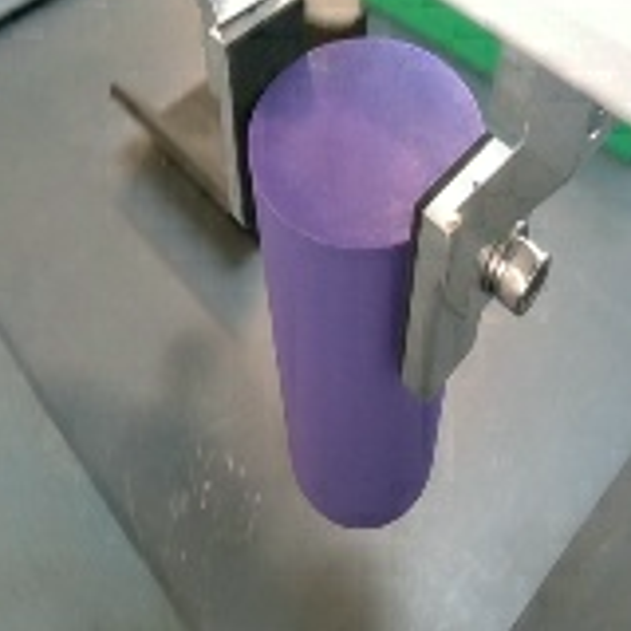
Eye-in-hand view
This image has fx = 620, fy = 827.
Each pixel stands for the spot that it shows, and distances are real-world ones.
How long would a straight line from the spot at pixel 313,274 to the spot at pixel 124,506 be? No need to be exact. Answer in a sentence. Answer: The spot at pixel 124,506 lies at a distance from the spot at pixel 313,274 of about 20cm.
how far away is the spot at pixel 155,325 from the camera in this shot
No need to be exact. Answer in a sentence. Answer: Measured from the camera, the spot at pixel 155,325 is 34cm away.
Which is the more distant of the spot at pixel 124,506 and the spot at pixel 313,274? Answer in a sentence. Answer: When the spot at pixel 124,506 and the spot at pixel 313,274 are compared by camera distance, the farther is the spot at pixel 124,506.
